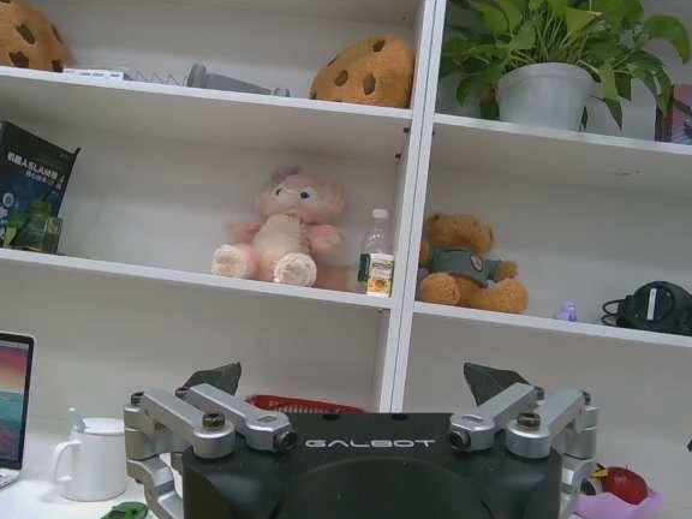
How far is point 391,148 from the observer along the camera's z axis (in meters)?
1.010

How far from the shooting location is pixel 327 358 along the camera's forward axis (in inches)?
40.90

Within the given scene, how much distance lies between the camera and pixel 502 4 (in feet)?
2.765

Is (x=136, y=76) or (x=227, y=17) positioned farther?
(x=227, y=17)

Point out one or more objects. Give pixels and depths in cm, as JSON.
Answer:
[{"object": "mug", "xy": [95, 458], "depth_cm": 64.1}]

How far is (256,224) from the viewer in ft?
3.223

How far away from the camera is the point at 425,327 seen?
1.050 meters

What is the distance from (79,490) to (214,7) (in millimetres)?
1071

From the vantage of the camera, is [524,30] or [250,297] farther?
[250,297]

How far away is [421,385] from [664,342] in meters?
0.461

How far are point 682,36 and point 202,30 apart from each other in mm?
1006

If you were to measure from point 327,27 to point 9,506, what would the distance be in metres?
1.115

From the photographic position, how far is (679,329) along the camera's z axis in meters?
0.842

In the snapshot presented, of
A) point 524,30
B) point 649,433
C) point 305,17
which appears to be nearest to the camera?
point 524,30

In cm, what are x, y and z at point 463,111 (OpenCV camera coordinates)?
(26.3, -33.4, 106.7)

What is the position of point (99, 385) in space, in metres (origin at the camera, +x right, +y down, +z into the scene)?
(-0.553, 0.282, 1.026)

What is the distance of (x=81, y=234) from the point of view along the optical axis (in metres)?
1.067

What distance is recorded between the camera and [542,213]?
1.085 m
